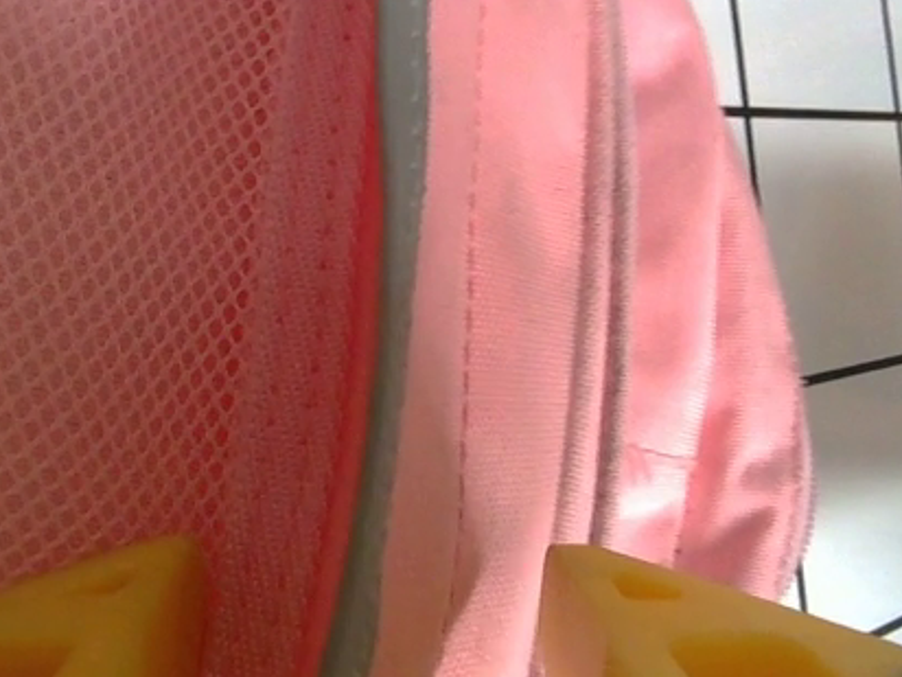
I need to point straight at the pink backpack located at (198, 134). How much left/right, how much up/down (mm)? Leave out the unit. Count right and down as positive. (-19, -44)
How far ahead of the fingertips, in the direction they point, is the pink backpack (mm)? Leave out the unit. 22
